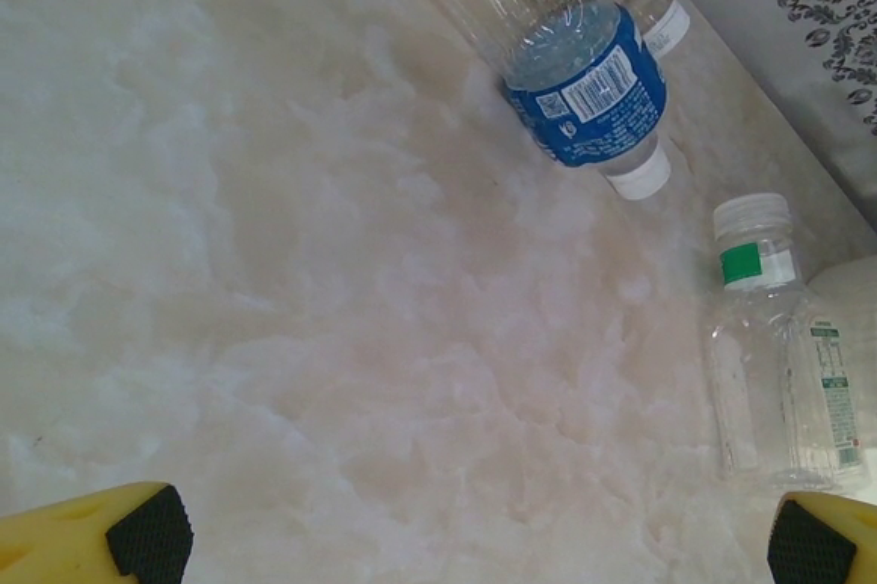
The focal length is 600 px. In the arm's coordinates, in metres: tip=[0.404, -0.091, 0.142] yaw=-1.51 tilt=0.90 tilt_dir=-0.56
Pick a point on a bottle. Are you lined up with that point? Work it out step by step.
Bottle: at (779, 370)
Spot straight below the gripper: (248, 477)
Error right in the picture ≈ 0.260 m
Error up in the picture ≈ 0.051 m
Picture right, in the arm's axes = (cos(yaw), sin(yaw)) = (cos(-1.51), sin(-1.51)) = (0.061, -0.998)
Picture up, in the arm's axes = (-sin(yaw), cos(yaw)) = (0.998, 0.061)
Move = error right × picture right + error up × picture up = 0.260 × (0.061, -0.998) + 0.051 × (0.998, 0.061) = (0.067, -0.256) m
New position = tip + move = (0.404, -0.091) + (0.067, -0.256) = (0.471, -0.347) m
Length of the move = √(0.067² + (-0.256)²) = 0.265 m
Lined up (within 0.02 m)? 0.265 ≥ 0.02, so no
